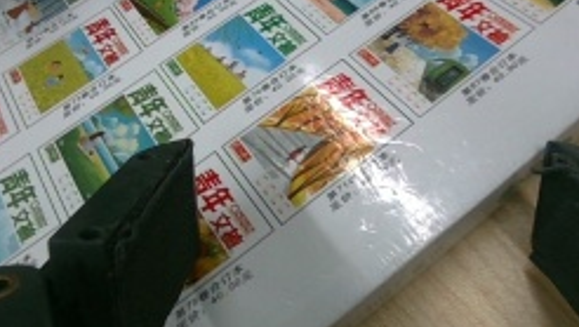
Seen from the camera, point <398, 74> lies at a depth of 12 centimetres.
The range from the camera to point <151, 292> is 7 centimetres.
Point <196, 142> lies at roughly 13 centimetres from the camera.
